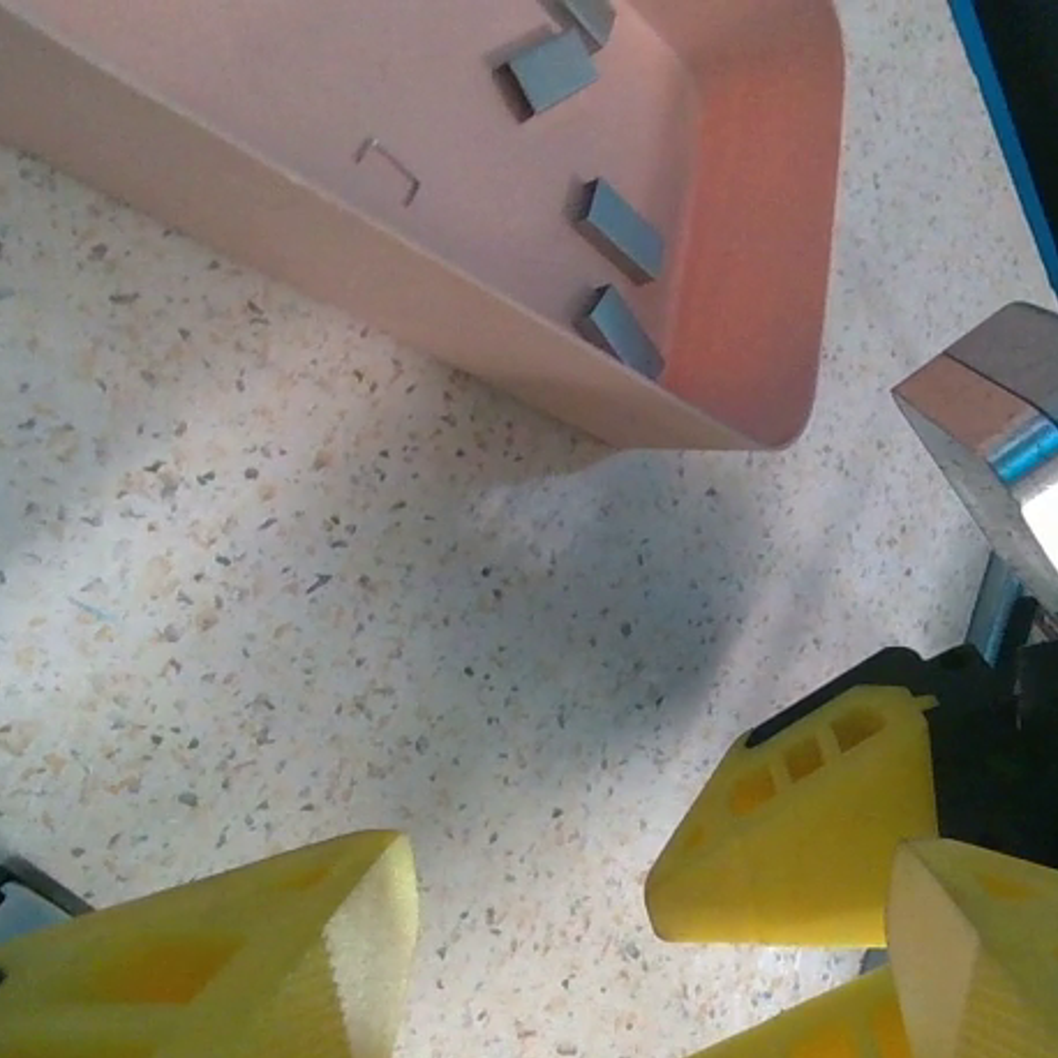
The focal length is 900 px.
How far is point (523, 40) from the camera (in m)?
0.205
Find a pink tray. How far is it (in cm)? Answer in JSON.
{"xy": [754, 229], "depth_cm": 24.0}
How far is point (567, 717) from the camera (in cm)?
20.6
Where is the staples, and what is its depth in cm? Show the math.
Pixel: (622, 227)
Opposite edges: (583, 197), (662, 271)
Size in the image = √((662 - 583)² + (271 - 197)²) = 108 px
True size ≈ 2.8 cm
Distance = focal length · true size / size in the image = 900 · 2.8 / 108 = 23.3 cm
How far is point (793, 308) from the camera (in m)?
0.223
